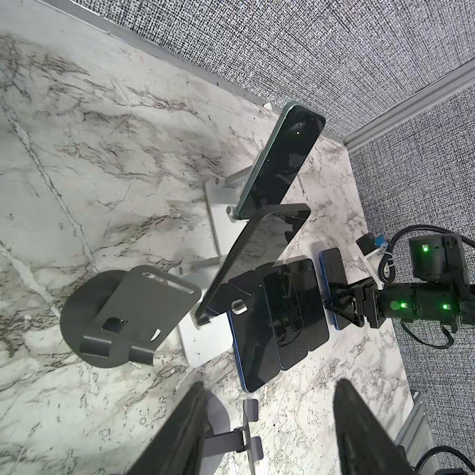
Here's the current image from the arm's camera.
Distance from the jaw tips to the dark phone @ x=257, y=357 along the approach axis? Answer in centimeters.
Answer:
20.0 centimeters
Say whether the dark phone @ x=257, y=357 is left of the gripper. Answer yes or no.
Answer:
yes
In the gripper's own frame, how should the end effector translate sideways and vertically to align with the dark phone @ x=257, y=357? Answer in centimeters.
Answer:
1.4 centimeters to the left, 20.6 centimeters down
